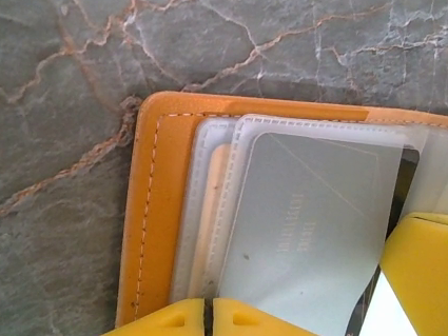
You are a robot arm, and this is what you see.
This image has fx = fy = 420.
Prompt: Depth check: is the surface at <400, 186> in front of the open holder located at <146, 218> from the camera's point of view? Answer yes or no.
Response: no

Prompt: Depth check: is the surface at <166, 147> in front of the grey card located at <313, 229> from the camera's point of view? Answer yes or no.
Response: yes

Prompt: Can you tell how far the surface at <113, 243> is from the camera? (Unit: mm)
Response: around 86 millimetres

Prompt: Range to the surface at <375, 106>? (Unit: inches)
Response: around 4.4 inches

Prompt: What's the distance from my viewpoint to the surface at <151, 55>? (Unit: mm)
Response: around 77 millimetres

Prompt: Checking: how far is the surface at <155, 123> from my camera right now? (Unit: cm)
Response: around 7.9 centimetres

